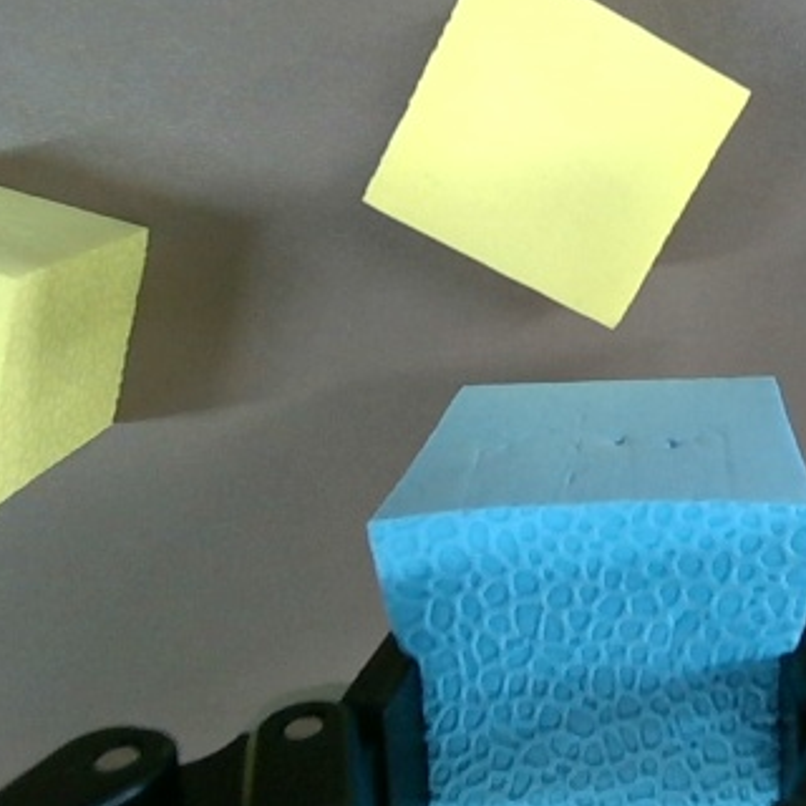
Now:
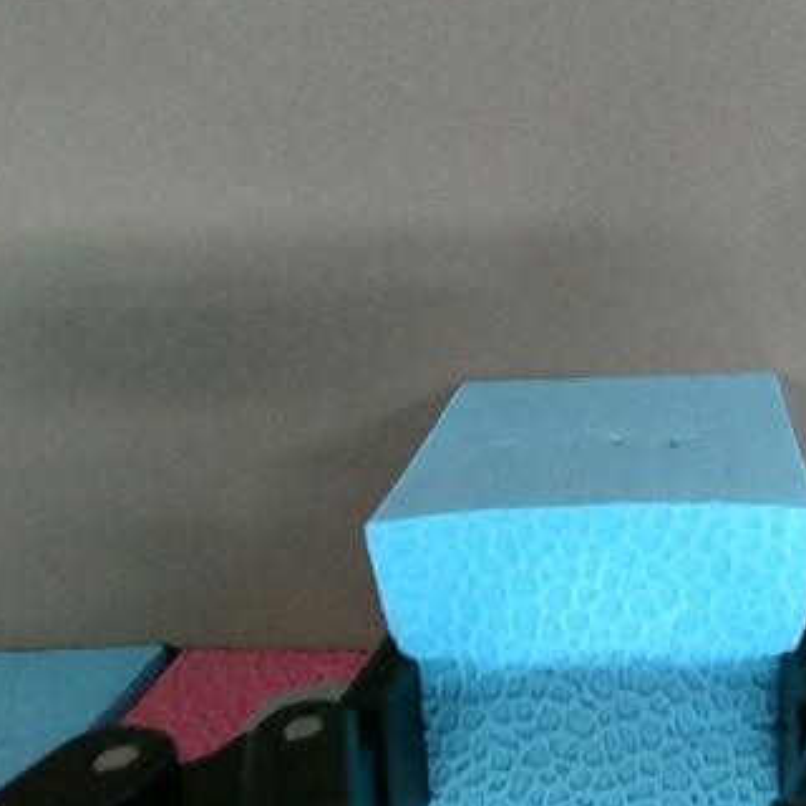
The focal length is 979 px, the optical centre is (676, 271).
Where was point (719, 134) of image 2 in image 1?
hidden
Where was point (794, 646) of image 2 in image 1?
on the gripper
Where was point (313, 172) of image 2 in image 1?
hidden
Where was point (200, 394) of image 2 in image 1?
out of view
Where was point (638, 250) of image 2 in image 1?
hidden
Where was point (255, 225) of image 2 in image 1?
hidden
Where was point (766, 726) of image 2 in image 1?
moved
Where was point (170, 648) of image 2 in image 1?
out of view
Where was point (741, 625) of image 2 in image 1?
moved
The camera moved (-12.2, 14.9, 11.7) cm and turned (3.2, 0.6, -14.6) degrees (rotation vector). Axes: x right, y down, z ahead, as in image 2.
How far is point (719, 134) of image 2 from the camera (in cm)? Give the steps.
Same point in image 1: hidden, so can't triangulate
Depth ≈ 17.3 cm
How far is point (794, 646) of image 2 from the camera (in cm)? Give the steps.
Same point in image 1: it moves with the camera, so can't triangulate
Depth ≈ 13.2 cm
